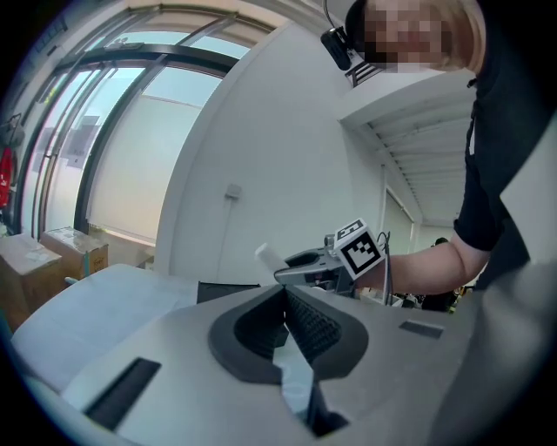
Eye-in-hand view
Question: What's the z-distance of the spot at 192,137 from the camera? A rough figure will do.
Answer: Approximately 61 centimeters

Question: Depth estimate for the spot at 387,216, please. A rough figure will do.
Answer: Approximately 252 centimeters

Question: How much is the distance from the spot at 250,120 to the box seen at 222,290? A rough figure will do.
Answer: Approximately 103 centimeters

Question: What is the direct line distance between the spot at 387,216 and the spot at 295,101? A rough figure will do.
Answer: Approximately 298 centimeters

